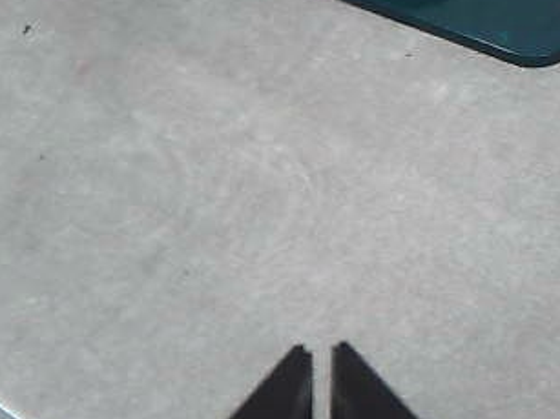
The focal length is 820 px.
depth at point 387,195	35.5 centimeters
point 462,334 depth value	32.6 centimeters
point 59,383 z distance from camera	34.9 centimeters
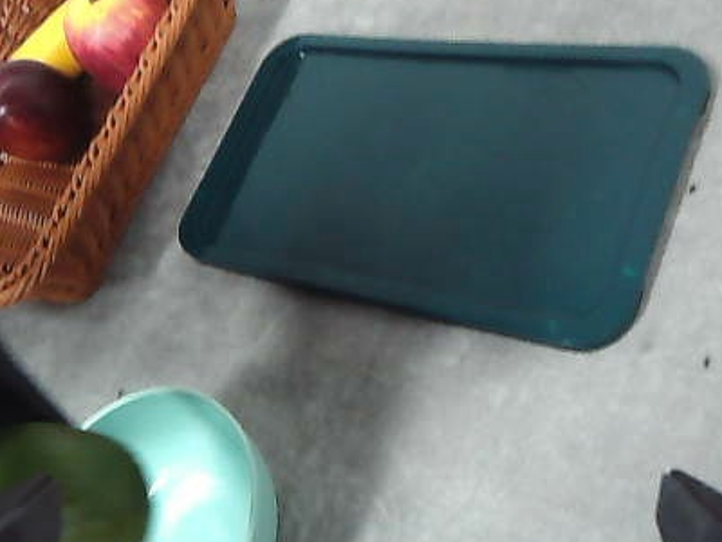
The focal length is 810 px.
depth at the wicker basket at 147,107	49.3 centimeters
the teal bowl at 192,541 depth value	38.7 centimeters
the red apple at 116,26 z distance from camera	49.9 centimeters
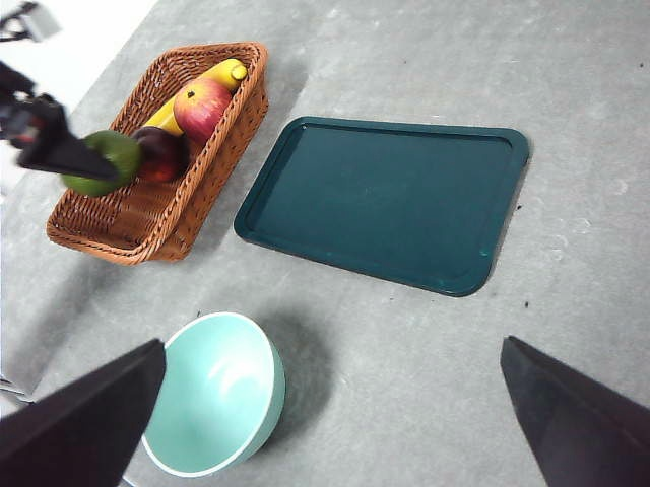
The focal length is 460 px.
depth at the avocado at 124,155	47.8 centimeters
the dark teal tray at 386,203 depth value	42.8 centimeters
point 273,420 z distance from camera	33.8 centimeters
